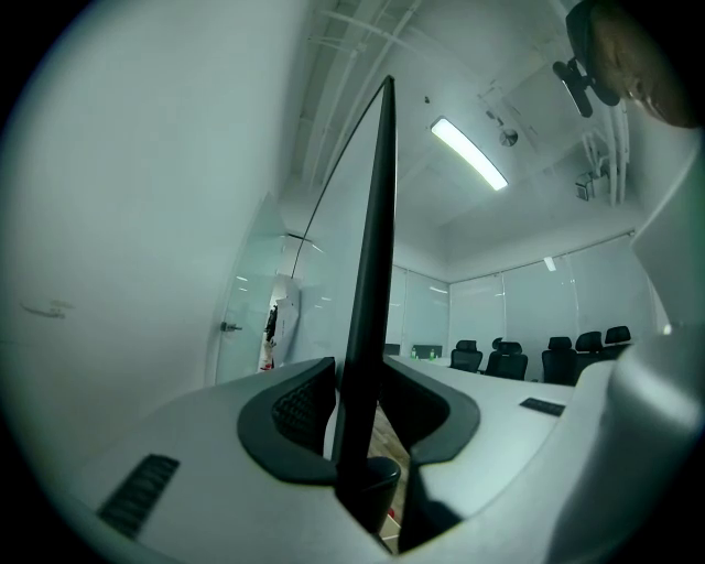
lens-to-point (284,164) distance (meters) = 1.8
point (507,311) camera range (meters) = 2.1
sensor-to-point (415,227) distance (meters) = 3.1
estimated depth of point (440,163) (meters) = 2.0
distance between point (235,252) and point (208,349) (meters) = 0.8
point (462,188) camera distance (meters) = 2.3
